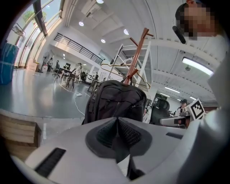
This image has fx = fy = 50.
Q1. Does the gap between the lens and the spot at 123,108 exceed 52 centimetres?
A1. Nope

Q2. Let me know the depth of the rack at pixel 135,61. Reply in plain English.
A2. 33.5 centimetres from the camera.

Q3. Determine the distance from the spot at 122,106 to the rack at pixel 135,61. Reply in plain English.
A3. Estimated: 31.6 centimetres.

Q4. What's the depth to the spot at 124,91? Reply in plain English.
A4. Looks like 26.5 centimetres.

